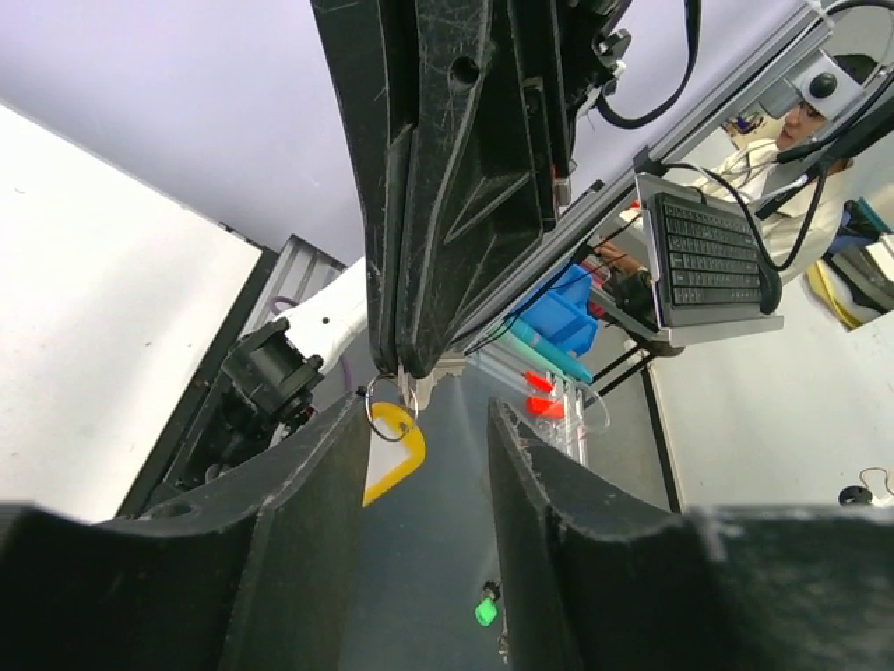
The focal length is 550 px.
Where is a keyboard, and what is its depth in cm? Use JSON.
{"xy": [708, 285], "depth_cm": 65.4}
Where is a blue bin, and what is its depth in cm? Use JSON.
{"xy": [560, 318], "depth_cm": 104.8}
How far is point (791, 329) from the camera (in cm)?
237.2
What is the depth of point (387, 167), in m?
0.148
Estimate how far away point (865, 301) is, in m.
2.152
